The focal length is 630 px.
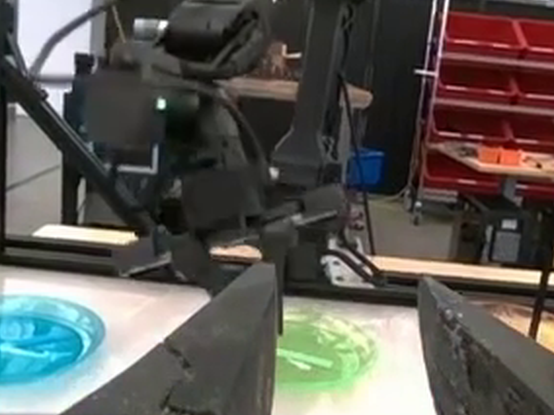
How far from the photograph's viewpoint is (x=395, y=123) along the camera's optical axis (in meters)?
4.224

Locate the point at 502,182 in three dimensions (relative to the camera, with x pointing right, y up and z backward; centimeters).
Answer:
(109.5, 12.6, -304.9)

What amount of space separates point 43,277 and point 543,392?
0.683 m

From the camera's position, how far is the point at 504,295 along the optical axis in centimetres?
73.8

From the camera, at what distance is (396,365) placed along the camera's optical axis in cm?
56.7

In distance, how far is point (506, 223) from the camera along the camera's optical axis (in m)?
2.835

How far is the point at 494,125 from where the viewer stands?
12.253 feet

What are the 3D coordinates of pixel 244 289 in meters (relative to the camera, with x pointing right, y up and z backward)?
(-0.005, -0.012, -0.095)

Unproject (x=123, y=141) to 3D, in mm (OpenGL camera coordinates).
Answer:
(-104, 46, -428)

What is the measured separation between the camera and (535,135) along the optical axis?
3.707 m

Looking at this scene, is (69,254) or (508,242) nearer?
(69,254)

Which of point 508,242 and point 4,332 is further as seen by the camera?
point 508,242

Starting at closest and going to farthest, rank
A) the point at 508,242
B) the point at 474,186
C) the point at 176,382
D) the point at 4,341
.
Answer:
the point at 176,382, the point at 4,341, the point at 508,242, the point at 474,186

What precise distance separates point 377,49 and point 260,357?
4259mm

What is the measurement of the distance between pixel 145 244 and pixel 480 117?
355.6cm

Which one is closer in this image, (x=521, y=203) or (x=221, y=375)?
(x=221, y=375)

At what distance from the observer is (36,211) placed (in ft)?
11.898

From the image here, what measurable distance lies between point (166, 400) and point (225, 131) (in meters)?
0.428

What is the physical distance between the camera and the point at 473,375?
0.081 meters

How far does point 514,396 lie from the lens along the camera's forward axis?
0.231 feet

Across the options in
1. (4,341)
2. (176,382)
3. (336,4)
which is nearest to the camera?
(176,382)

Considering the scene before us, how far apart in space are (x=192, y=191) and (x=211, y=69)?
93 mm

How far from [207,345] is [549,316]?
2.324 feet
